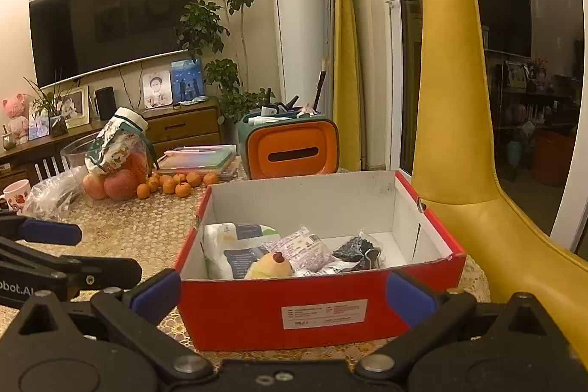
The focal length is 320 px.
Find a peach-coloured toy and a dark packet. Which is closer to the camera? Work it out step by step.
Peach-coloured toy: pixel (269, 267), depth ≈ 33.2 cm
Dark packet: pixel (356, 248), depth ≈ 38.7 cm
Depths: 33.2 < 38.7
Closer: peach-coloured toy
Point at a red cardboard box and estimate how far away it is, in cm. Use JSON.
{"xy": [249, 312], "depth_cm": 27.5}
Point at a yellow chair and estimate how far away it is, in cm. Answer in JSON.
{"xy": [484, 184], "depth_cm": 48.4}
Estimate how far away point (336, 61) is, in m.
1.505
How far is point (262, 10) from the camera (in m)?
1.687
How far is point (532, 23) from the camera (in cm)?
167.3
